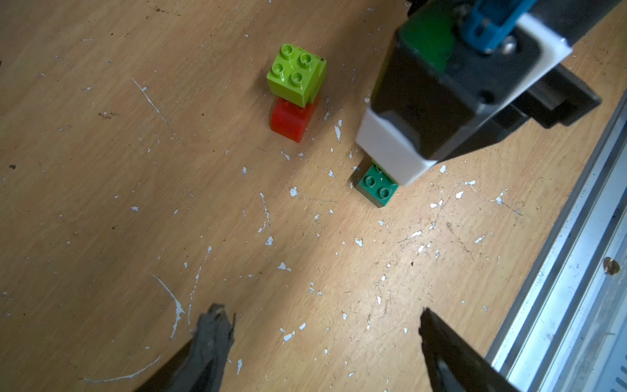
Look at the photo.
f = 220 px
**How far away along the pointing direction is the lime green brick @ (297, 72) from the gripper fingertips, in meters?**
0.126 m.

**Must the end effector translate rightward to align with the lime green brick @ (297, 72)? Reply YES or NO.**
NO.

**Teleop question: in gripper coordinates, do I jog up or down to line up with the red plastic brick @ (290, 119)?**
Up.

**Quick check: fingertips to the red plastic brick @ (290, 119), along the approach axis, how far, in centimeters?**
15.3 cm.

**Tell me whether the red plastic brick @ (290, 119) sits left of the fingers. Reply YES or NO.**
YES.

